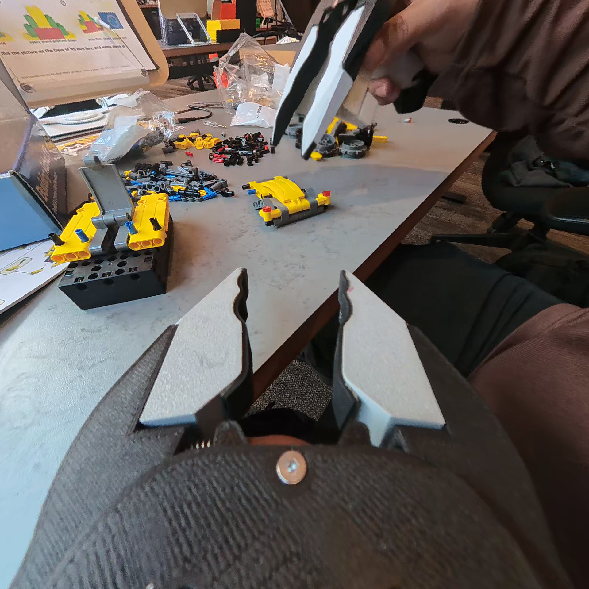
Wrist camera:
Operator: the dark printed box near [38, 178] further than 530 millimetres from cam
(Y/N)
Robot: N
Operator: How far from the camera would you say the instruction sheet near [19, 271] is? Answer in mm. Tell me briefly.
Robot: Its depth is about 200 millimetres.
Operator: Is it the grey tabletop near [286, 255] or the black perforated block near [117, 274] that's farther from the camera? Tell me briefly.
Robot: The grey tabletop is further.
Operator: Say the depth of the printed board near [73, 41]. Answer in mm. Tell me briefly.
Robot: That's 410 millimetres.
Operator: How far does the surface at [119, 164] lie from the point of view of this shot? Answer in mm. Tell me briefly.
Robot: Its depth is about 358 millimetres.
